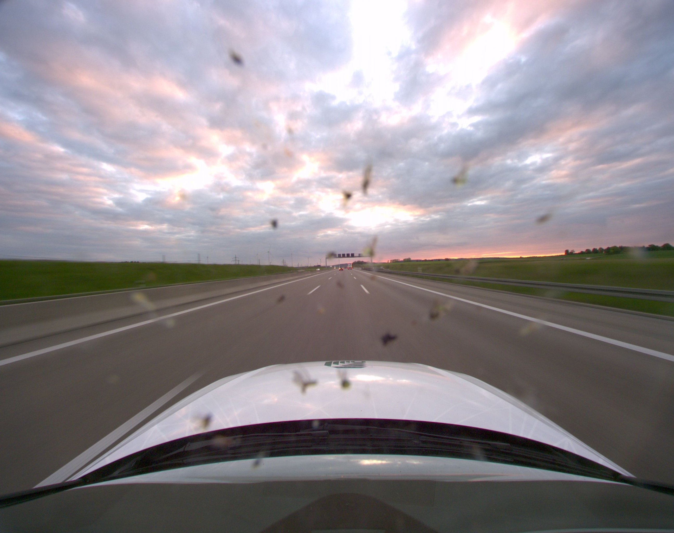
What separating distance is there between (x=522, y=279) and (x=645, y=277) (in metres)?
5.11

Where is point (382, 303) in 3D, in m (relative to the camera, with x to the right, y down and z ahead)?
(1.69, 1.57, 10.36)

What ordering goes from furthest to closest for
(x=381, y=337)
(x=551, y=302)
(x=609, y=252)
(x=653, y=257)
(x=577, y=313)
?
(x=609, y=252) > (x=653, y=257) > (x=551, y=302) > (x=577, y=313) > (x=381, y=337)

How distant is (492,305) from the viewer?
30.4 ft

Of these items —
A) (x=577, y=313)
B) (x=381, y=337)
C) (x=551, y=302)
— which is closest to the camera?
(x=381, y=337)

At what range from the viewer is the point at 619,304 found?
828cm

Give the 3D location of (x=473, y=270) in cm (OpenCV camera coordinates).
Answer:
(1213, 45, 2320)

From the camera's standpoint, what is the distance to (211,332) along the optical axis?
5.97 metres

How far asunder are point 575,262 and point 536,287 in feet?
13.8

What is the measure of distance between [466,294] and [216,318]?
1155 cm

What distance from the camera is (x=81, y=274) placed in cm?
2902

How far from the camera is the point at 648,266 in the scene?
1016 centimetres

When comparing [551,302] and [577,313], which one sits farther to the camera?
[551,302]

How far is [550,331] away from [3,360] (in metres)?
10.5

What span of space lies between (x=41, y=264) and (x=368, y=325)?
38617 millimetres

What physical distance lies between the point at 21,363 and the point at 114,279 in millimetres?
36460

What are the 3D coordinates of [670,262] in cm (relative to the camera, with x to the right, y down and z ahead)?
(1259, -9, 965)

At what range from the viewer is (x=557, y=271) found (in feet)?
45.2

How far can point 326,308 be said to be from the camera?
30.1 ft

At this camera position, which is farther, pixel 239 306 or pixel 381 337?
pixel 239 306

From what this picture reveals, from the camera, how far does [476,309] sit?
872 cm

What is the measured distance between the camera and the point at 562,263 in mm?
14467

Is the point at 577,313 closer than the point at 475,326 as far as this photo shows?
No
